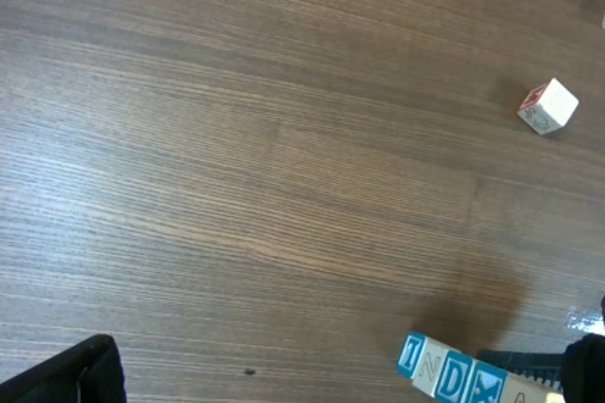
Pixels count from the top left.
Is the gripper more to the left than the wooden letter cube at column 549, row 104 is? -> yes
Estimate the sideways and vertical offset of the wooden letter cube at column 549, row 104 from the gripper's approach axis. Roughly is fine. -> right 0.16 m; down 0.03 m
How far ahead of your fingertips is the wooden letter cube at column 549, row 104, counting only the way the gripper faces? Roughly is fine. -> around 0.30 m
